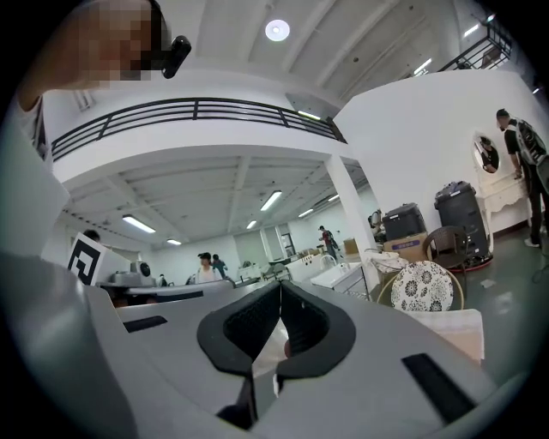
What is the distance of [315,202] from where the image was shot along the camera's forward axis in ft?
17.71

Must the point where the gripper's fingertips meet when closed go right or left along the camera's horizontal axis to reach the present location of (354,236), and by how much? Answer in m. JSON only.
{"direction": "right", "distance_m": 1.220}

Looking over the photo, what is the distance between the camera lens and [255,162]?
2033mm

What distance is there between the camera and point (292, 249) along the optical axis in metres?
5.53

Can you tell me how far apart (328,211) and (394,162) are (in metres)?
4.02

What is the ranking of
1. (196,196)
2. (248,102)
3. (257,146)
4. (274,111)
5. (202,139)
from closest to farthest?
1. (202,139)
2. (257,146)
3. (248,102)
4. (274,111)
5. (196,196)

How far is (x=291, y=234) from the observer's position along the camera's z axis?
17.884ft

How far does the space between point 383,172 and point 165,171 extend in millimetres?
3622

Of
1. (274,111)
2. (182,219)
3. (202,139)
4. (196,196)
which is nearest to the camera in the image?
(202,139)

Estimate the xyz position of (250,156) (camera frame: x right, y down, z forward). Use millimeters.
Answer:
(-377, -806, 1581)

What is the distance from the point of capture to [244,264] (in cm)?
511.9

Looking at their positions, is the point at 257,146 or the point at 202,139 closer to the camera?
the point at 202,139

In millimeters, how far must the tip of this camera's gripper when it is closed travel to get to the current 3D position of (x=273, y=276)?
4572

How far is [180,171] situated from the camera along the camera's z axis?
1.56 metres

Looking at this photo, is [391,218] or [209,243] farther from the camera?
[209,243]

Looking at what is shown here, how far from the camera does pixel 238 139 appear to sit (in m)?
1.30

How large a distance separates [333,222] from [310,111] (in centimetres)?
496.2

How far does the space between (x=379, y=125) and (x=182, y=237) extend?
21.575 feet

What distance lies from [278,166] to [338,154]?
1137mm

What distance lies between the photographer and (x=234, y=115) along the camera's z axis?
1.63m

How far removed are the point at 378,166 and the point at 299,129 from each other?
1.68m

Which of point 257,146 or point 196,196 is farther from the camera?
point 196,196

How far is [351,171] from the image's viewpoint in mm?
3514

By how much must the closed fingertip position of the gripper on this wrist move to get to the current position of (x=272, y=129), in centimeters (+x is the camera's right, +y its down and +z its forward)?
(-9.4, -126.2, 146.7)

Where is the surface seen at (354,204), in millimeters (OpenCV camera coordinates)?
(1171, -208, 1851)

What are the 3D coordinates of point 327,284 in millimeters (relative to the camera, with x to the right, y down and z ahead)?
(593, 831, 1459)

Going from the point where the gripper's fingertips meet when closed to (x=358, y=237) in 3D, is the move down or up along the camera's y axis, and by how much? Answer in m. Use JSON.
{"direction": "down", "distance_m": 0.254}
